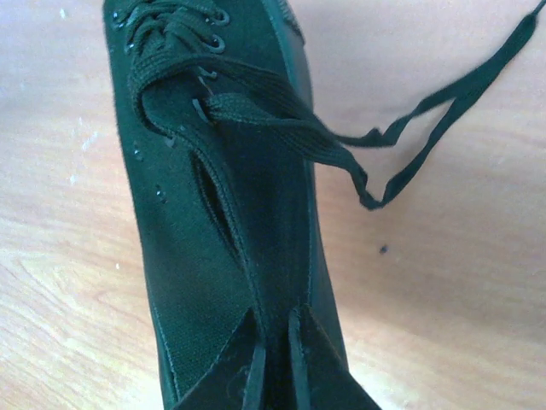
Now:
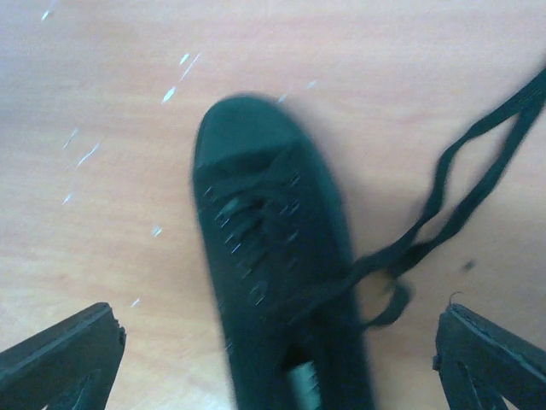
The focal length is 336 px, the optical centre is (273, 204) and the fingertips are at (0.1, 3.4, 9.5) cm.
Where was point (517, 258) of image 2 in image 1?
[424, 246]
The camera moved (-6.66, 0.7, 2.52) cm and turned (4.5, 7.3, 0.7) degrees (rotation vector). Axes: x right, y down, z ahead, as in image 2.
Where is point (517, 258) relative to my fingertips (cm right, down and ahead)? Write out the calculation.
Same point in image 1: (424, 246)
Lens distortion: small
Without the rotation = (424, 246) rotated by (-4.5, -7.3, -0.7) degrees = (377, 269)
Shift in x = 377 - 517 = -140 px
Pixels from centre = 377 - 273 = 104 px
Depth = (focal length * move right - pixels from centre * move ahead) / shift = (336 * (-6.66) - 104 * 2.52) / (-140) = (-2237.76 - 262.08) / (-140) = -2499.84 / (-140) = 17.9 cm
Right of the camera ≈ 13.2 cm
Down from the camera ≈ 2.9 cm
From the fingertips = (right, down, depth) - fingertips = (13.2, 2.9, 17.9) - (0.1, 3.4, 9.5) = (13.1, -0.5, 8.4) cm
Between the fingers? no
